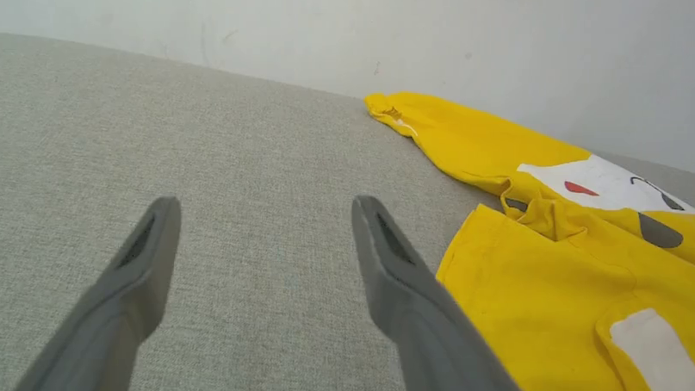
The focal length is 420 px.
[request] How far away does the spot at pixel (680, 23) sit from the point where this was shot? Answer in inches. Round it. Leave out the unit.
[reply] 25
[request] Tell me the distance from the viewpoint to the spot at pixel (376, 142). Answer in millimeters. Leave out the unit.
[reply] 382
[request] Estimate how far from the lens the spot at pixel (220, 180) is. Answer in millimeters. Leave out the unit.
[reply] 279
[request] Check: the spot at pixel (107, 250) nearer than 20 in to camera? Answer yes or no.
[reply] Yes
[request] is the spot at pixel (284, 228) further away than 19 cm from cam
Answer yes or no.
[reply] Yes
